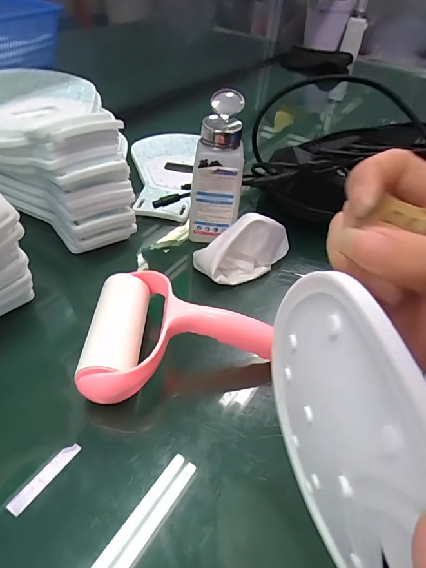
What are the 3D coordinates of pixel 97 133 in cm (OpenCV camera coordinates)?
(-10.6, -13.8, 35.6)

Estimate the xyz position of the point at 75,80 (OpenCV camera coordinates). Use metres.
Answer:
(-0.176, -0.258, 0.498)

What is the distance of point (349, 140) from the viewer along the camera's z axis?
562 millimetres

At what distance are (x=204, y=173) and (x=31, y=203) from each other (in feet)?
0.68

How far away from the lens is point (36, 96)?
0.47 meters

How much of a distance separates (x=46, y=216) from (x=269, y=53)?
1.20 meters

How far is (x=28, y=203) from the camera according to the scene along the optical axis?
44.5 cm

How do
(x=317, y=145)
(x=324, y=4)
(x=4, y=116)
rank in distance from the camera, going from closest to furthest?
(x=4, y=116) < (x=317, y=145) < (x=324, y=4)

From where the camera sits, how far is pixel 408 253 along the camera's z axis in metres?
0.14

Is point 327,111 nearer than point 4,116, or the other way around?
point 4,116

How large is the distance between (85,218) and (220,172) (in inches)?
5.72

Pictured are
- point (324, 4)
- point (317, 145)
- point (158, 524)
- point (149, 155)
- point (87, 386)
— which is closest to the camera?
point (87, 386)

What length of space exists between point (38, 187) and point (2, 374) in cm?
20.4

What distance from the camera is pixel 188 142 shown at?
0.64 m

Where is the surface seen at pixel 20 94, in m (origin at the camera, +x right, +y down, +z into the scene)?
(-0.231, -0.226, 0.466)

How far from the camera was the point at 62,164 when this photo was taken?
1.140 feet

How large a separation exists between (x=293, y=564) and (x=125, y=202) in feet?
1.17

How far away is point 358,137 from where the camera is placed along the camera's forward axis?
1.841ft

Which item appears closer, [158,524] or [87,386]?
[87,386]

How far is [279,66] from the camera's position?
107.0 cm

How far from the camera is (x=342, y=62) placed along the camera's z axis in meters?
1.09

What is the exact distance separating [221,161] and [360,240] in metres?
0.27

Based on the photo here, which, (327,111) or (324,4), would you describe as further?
(327,111)
